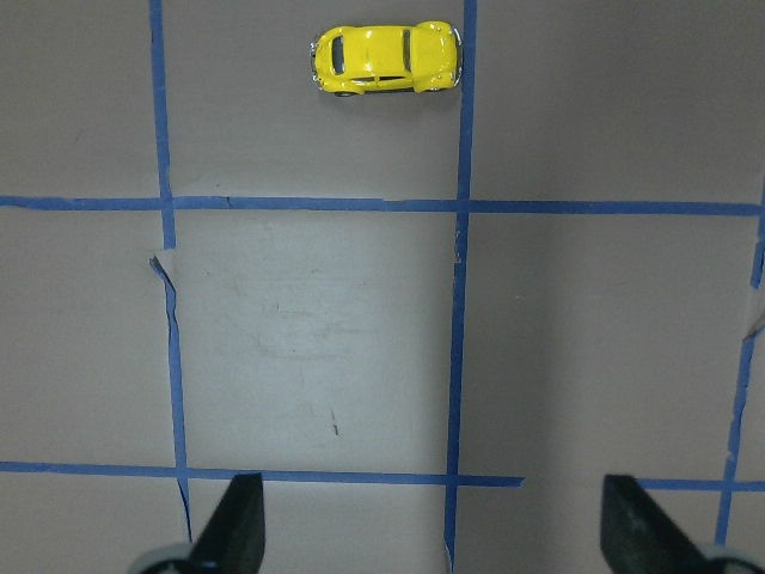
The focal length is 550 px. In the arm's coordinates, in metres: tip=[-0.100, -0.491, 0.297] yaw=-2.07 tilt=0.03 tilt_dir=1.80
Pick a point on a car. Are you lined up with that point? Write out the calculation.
Car: at (356, 60)
Spot straight below the gripper: (412, 308)
Gap right in the image ≈ -0.037 m
Gap up in the image ≈ 0.189 m
Image right, in the arm's axes = (cos(yaw), sin(yaw)) = (cos(-2.07), sin(-2.07)) = (-0.479, -0.878)
Image up, in the arm's axes = (-sin(yaw), cos(yaw)) = (0.878, -0.479)
Move = gap right × image right + gap up × image up = -0.037 × (-0.479, -0.878) + 0.189 × (0.878, -0.479) = (0.184, -0.058) m
Target = tip + move = (-0.100, -0.491) + (0.184, -0.058) = (0.084, -0.549) m
Length of the move = √(0.184² + (-0.058)²) = 0.193 m
Lined up (within 0.02 m)? 0.193 ≥ 0.02, so no
